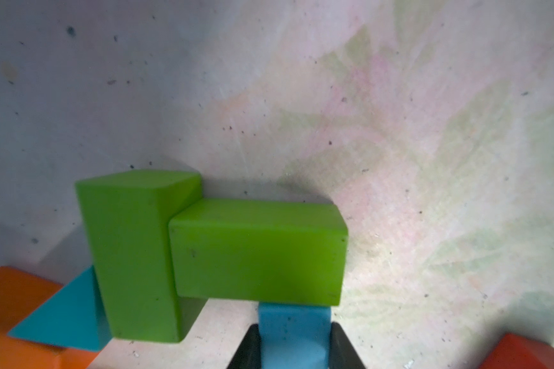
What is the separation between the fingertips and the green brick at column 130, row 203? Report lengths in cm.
My estimate: 7.7 centimeters.
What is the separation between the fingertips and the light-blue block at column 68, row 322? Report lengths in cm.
About 9.0 centimeters from the light-blue block at column 68, row 322.
